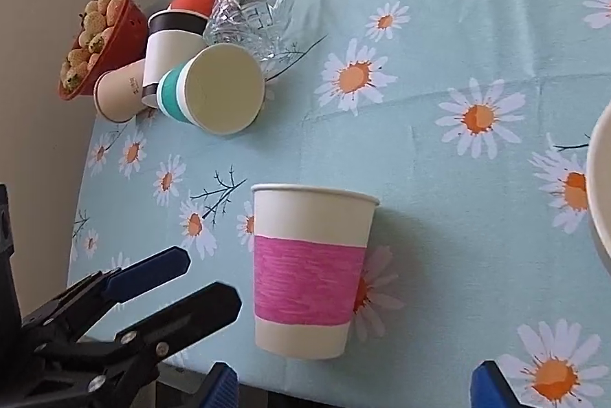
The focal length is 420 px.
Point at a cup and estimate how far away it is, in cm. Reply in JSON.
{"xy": [308, 232], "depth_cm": 21.2}
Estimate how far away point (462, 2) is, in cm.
25.2
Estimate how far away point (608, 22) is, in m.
0.20
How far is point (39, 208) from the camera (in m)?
0.68
